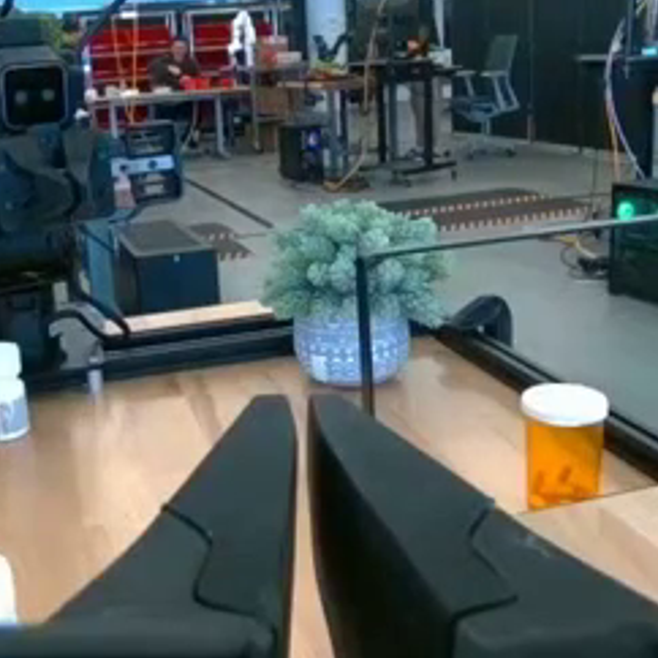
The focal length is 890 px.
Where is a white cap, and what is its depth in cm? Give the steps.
Position in the image: (569, 406)
Opposite edges: (523, 405), (607, 405)
Size in pixels = 607 - 523 = 84 px
Actual size ~ 4.4 cm
Depth = focal length * actual size / size in pixels = 890 * 4.4 / 84 = 46.6 cm
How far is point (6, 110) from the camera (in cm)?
59.9
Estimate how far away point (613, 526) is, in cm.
39.0
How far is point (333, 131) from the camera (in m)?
5.40
